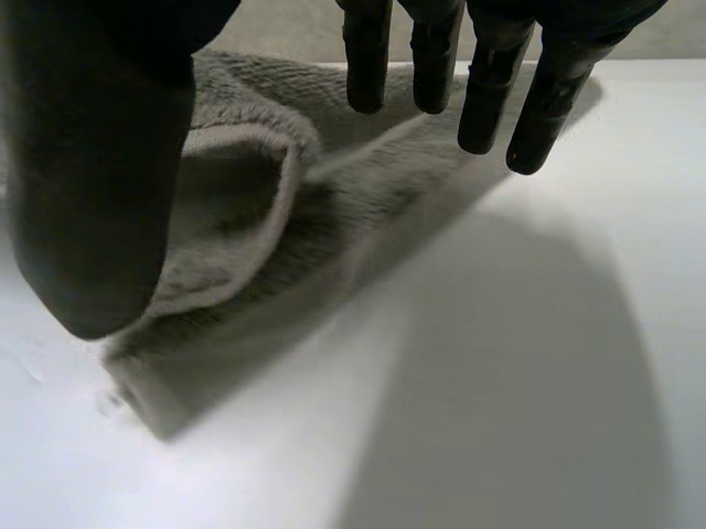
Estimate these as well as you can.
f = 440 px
**Compute the depth of the spot at (216, 41) in camera coordinates. Use m. Answer in a sentence.**
The depth is 0.727 metres.

**Please give distance of the spot at (232, 20) from the spot at (301, 39). Use m. Answer in a sentence.**
That's roughly 0.127 metres.

**Check whether the distance from the camera to the spot at (232, 20) is below 1.3 metres.**
yes

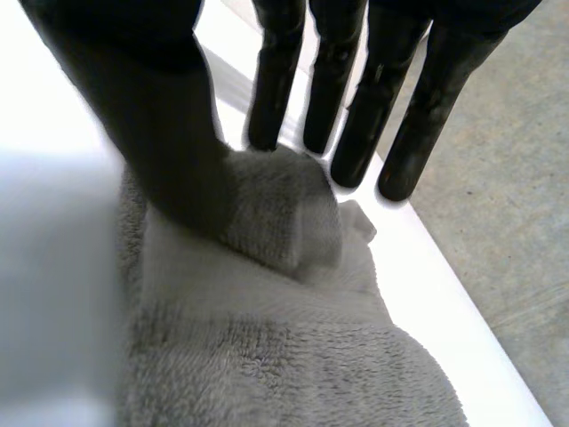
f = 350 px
**Compute the depth of the spot at (541, 234) in camera coordinates. Use m. Answer in a sentence.**
The depth is 0.551 metres.

**Please give distance of the spot at (476, 292) from the spot at (542, 192). Use m. Answer in a sentence.**
That's roughly 0.194 metres.

**Check whether the distance from the camera to the spot at (542, 192) is below 0.29 metres.**
no

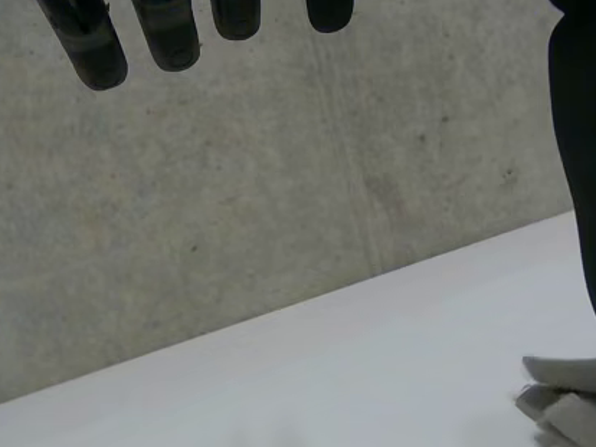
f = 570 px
**Compute the depth of the spot at (71, 76) in camera coordinates. Use m. Answer in a sentence.**
The depth is 0.629 metres.

**Please give distance of the spot at (423, 236) from the spot at (508, 86). Use m. Answer in a sentence.**
That's roughly 0.230 metres.

**Check whether the distance from the camera to the spot at (262, 55) is below 0.9 metres.**
yes

